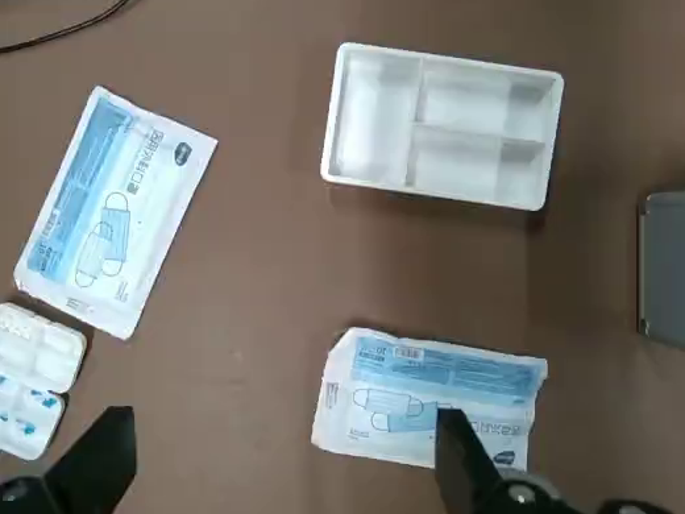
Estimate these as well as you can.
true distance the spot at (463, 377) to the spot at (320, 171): 10.8 in
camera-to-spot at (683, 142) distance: 22.6 in
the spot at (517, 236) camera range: 22.6 in
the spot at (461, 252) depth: 22.6 in
